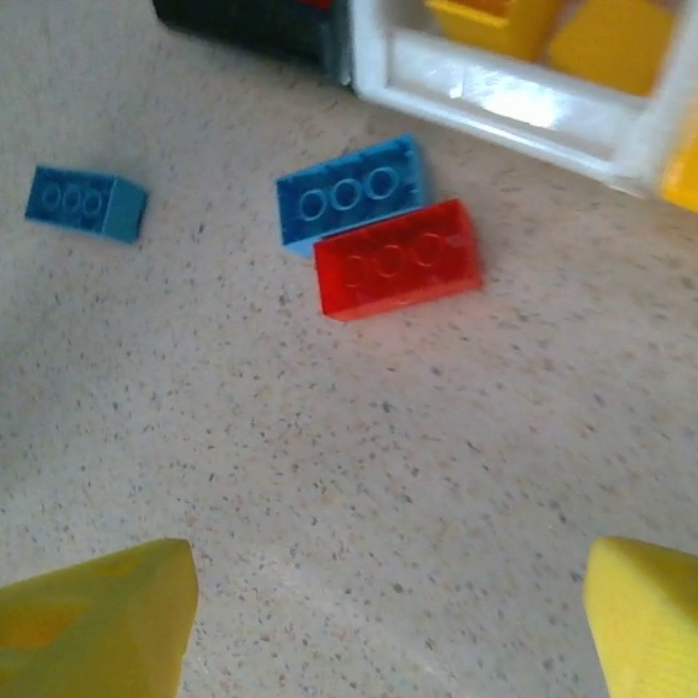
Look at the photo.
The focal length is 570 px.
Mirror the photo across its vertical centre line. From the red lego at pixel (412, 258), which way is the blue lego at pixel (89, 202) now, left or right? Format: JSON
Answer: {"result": "right"}
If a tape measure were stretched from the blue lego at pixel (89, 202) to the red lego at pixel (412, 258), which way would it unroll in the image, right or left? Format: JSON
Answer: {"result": "right"}
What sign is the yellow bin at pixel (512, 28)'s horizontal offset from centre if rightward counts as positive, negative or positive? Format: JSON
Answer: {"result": "positive"}
